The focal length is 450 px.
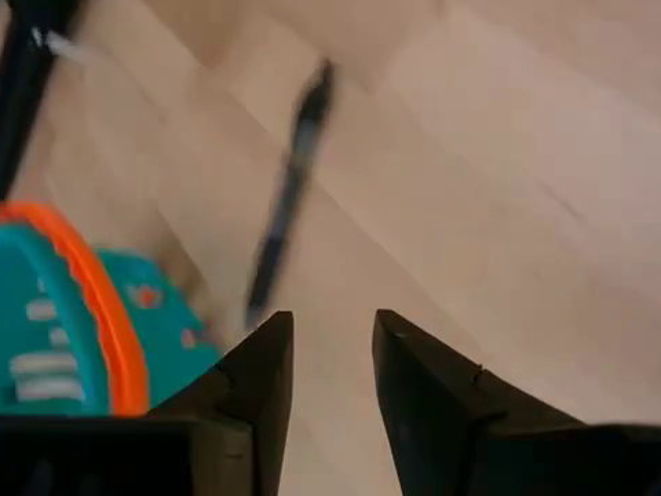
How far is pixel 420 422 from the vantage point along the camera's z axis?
0.08 m

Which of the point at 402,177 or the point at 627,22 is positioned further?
the point at 402,177

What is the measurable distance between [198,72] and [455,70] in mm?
166

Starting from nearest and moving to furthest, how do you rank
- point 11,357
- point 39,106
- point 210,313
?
point 210,313, point 11,357, point 39,106

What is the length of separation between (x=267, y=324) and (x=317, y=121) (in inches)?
5.93

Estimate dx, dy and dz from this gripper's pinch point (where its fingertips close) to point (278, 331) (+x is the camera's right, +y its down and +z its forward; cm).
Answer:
(-1.2, -0.3, -2.1)

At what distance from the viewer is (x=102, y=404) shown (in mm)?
169

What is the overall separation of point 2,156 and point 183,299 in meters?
0.32

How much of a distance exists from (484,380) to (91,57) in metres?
0.40

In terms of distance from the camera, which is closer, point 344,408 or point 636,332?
point 636,332

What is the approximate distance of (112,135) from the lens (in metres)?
0.33

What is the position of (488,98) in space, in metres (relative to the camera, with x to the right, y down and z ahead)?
(0.060, -0.057, 0.176)

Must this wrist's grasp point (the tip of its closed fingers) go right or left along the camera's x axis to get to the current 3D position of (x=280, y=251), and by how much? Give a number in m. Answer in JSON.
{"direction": "left", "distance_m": 0.028}

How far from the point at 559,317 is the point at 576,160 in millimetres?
54

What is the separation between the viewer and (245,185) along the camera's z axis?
0.815 ft

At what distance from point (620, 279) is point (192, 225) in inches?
8.67

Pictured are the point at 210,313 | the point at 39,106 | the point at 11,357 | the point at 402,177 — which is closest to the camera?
the point at 402,177

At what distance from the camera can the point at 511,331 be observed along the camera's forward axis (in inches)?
6.66

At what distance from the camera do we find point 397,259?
0.643 ft

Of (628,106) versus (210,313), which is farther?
(210,313)

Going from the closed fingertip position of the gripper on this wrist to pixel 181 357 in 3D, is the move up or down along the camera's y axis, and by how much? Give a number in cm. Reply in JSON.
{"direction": "down", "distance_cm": 3.8}

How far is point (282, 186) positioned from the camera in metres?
0.23

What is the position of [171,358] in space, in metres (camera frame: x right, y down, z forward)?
(-0.082, 0.057, 0.222)

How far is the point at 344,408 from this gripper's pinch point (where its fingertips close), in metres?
0.11

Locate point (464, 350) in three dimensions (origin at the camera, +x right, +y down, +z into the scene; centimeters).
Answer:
(5.2, 4.0, 17.9)

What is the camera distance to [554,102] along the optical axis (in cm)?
16.4

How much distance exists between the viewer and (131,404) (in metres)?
0.17
